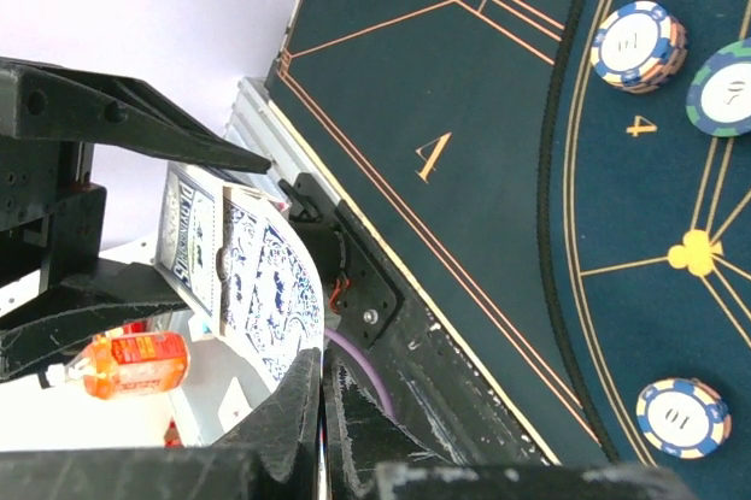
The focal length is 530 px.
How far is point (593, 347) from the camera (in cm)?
32.1
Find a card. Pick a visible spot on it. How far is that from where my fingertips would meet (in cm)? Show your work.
Where the fingertips would meet: pixel (321, 389), depth ≈ 14.8 cm
Card: pixel (192, 199), depth ≈ 23.0 cm
Ahead = object depth − fingertip depth = 23.0 − 14.8 = 8.2 cm
Right of the fingertips ≈ -5.8 cm
Down from the fingertips ≈ -6.9 cm
Straight-line distance = √(ahead² + right² + down²) = √(8.2² + (-5.8)² + (-6.9)²) = 12.2 cm
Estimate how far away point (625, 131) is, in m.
0.30
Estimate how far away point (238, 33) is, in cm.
61.8
